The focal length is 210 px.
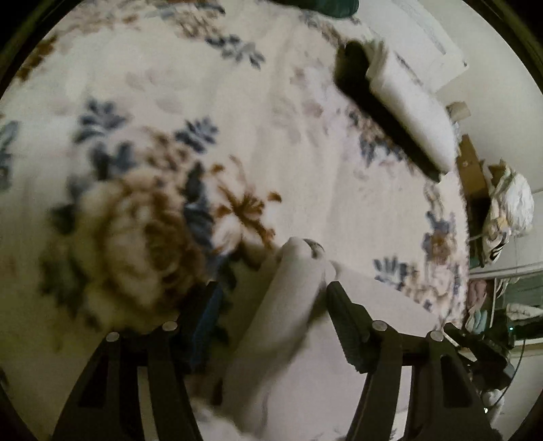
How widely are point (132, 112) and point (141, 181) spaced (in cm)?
5.9

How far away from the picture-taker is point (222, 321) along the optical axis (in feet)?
0.393

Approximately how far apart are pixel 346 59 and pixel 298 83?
0.207 m

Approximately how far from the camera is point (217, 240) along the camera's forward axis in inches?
5.08

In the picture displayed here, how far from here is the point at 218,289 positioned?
0.105 metres

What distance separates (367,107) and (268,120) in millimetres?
189

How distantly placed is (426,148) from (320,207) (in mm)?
266

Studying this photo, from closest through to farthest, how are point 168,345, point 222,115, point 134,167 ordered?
point 168,345 → point 134,167 → point 222,115

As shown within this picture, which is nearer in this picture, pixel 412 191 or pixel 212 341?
pixel 212 341

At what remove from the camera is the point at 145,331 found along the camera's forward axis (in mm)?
95

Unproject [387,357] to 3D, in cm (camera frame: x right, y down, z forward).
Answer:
(4.0, 4.5, 5.4)

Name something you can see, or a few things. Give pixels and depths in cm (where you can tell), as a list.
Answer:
- white garment (287, 306): 10.0 cm
- floral blanket (142, 190): 10.9 cm
- wall (498, 101)

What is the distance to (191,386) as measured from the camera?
0.325ft

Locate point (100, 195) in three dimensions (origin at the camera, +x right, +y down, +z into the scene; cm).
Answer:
(-10.6, -2.1, 9.4)

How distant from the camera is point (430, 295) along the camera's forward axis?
0.801 feet

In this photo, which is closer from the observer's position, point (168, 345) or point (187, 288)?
point (168, 345)

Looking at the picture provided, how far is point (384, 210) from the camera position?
0.211m

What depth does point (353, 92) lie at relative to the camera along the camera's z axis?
0.237m
